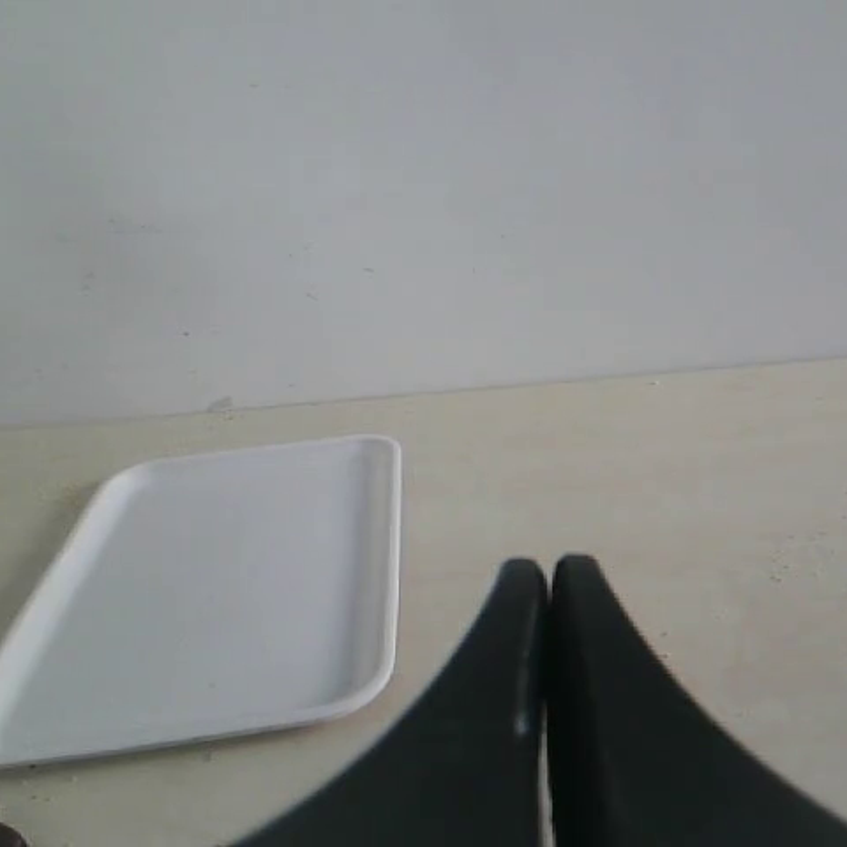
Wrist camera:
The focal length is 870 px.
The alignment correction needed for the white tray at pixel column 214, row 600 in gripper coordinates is 178 millimetres left and 198 millimetres down.
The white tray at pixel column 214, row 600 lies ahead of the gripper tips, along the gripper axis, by 299 millimetres.
